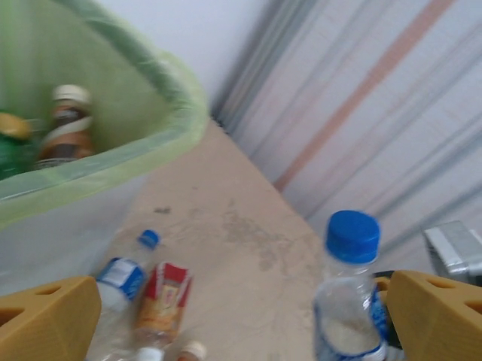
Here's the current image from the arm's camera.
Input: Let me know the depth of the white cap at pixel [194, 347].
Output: It's 38.4 cm away.
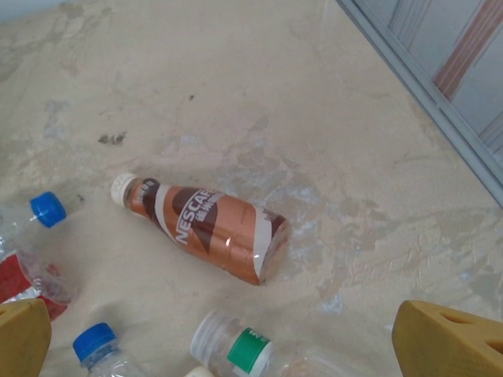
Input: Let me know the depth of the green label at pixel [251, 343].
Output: It's 24.0 cm away.
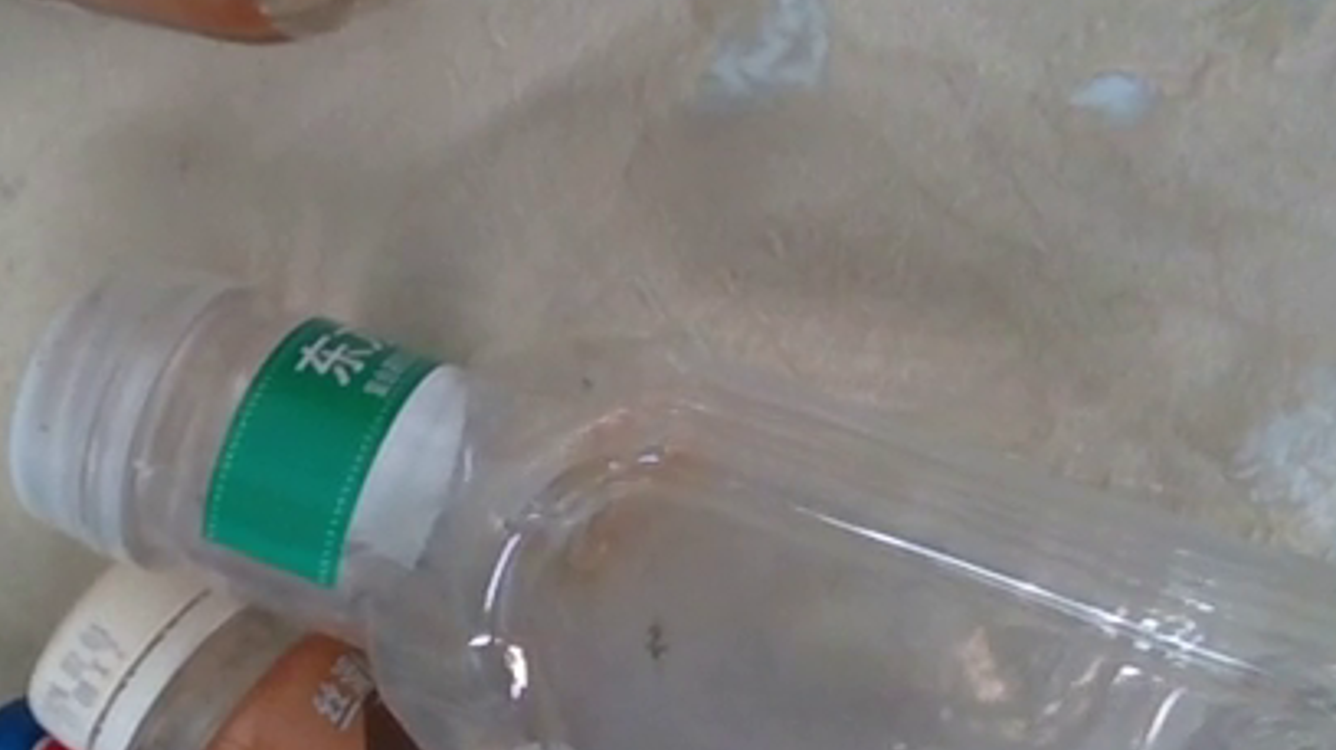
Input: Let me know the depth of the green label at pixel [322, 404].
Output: It's 15.6 cm away.
